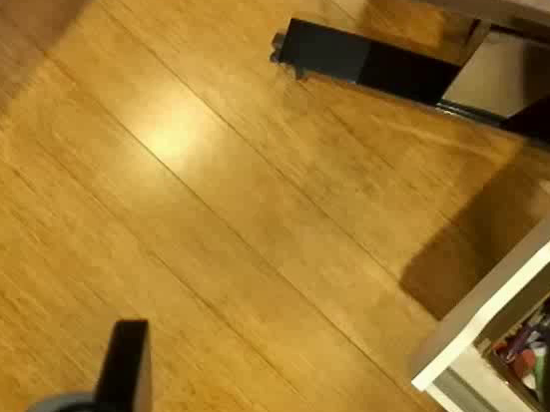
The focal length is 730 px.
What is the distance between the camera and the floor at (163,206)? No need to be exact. About 144 centimeters.
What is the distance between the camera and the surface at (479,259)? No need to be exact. About 135 centimeters.
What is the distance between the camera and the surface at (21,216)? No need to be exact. About 148 centimeters.
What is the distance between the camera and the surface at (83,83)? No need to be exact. About 146 centimeters.
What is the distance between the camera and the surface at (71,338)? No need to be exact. About 146 centimeters.
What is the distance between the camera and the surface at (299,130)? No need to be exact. About 140 centimeters.
